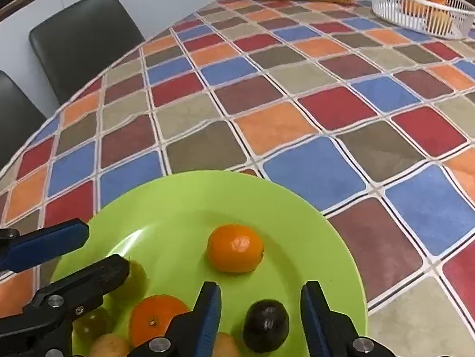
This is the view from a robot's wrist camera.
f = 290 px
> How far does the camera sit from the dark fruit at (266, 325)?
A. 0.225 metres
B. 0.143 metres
B
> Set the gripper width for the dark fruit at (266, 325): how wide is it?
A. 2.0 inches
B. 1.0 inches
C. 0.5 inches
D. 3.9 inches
B
